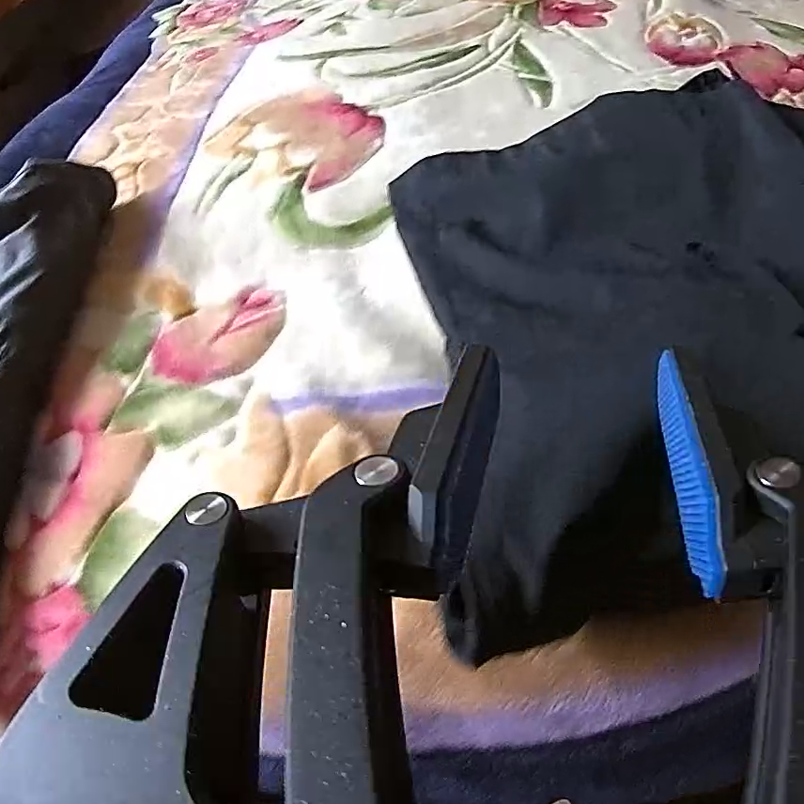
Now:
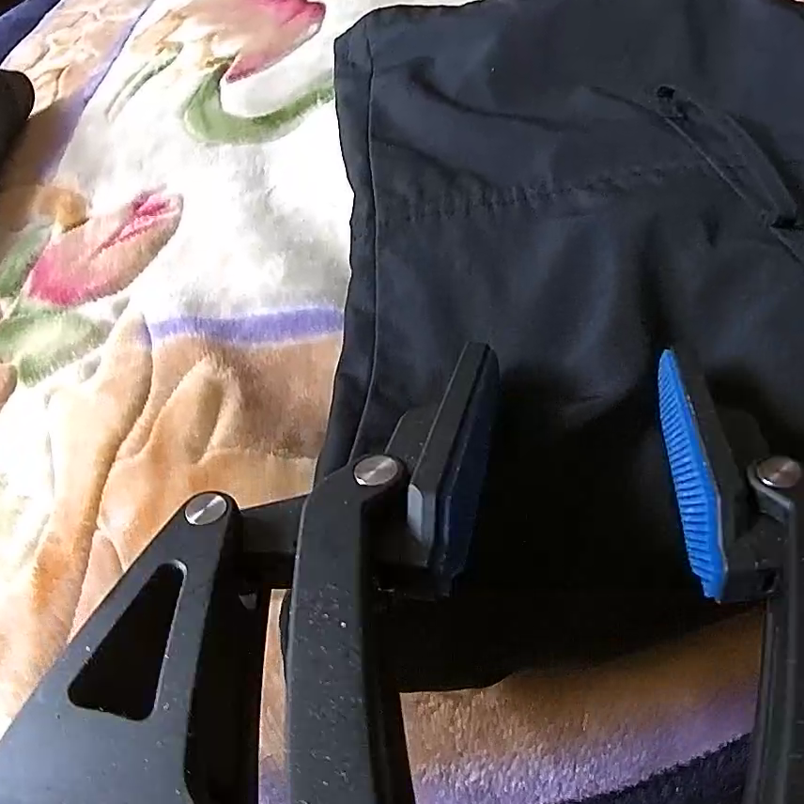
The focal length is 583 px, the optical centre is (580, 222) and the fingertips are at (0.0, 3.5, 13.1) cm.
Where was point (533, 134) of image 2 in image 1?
[579, 280]
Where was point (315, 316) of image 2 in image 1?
[419, 390]
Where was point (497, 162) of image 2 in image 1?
[553, 303]
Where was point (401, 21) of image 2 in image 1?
[452, 172]
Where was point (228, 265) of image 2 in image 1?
[339, 351]
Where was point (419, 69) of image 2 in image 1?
[476, 225]
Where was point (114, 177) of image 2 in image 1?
[214, 272]
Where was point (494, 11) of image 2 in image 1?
[536, 168]
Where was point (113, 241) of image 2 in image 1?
[227, 330]
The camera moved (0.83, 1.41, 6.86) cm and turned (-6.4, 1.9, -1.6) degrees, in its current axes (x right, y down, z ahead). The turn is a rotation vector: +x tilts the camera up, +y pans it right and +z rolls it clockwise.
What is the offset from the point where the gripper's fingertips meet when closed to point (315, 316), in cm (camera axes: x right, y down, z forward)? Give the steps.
In image 1: (419, 390)
Lens distortion: too large to triangulate
Estimated depth ≈ 18.1 cm
Right of the camera ≈ -9.0 cm
Down from the camera ≈ 3.2 cm
Offset = (right, down, depth) − fingertips = (-9.0, 3.2, 18.1) − (0.0, 3.5, 13.1) = (-9.0, -0.3, 5.0) cm
Would the fingertips close on that exact spot? no
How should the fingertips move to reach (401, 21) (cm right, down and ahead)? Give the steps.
In image 1: (452, 172)
Lens distortion: too large to triangulate
Estimated depth ≈ 26.6 cm
Right of the camera ≈ -8.8 cm
Down from the camera ≈ -9.9 cm
Offset = (right, down, depth) − fingertips = (-8.8, -9.9, 26.6) − (0.0, 3.5, 13.1) = (-8.8, -13.4, 13.5) cm
Would the fingertips close on that exact spot? no
